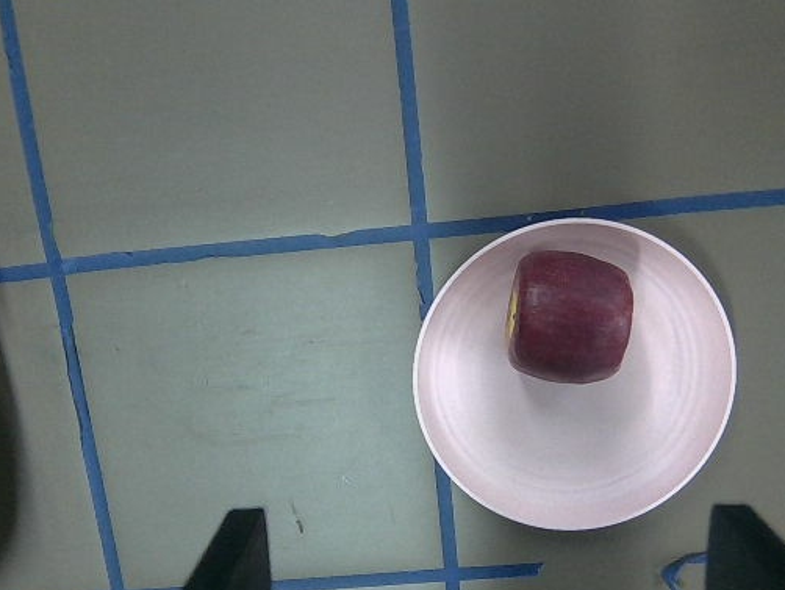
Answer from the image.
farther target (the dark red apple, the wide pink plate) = wide pink plate
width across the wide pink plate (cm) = 19.6
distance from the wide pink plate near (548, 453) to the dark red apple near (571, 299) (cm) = 13.1
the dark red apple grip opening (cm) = 6.6
